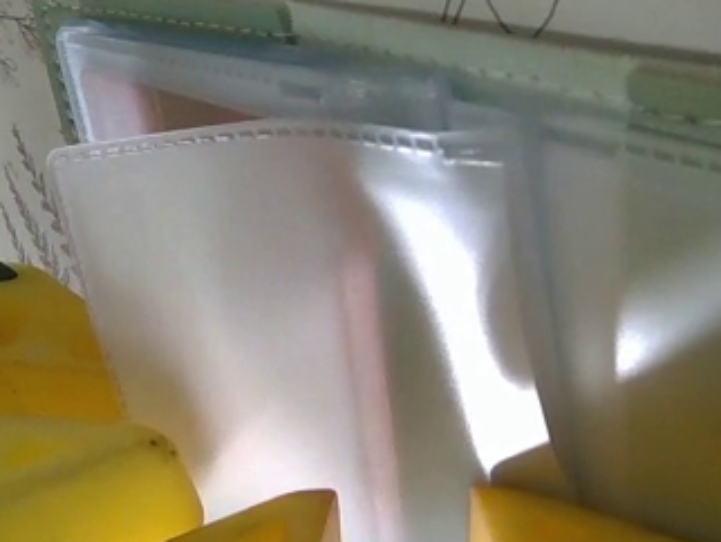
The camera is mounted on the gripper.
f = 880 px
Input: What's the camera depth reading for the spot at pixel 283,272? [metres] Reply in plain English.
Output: That's 0.090 metres.
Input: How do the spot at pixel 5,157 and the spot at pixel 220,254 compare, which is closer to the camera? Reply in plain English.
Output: Pretty sure it's the spot at pixel 220,254.
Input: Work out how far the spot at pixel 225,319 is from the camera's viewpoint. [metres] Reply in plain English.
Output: 0.094 metres or so.
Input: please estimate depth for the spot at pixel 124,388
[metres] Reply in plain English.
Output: About 0.103 metres from the camera.
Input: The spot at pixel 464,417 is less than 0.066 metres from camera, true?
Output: no
